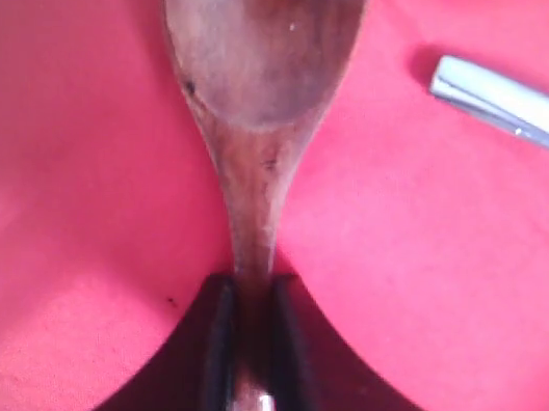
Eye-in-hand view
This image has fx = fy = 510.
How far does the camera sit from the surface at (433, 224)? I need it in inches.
4.9 in.

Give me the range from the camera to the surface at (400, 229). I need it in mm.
124 mm.

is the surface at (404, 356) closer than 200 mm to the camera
Yes.

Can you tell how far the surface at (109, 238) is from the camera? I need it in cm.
12.0 cm.

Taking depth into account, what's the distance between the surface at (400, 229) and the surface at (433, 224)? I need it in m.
0.008 m.

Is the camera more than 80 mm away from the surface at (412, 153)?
Yes.

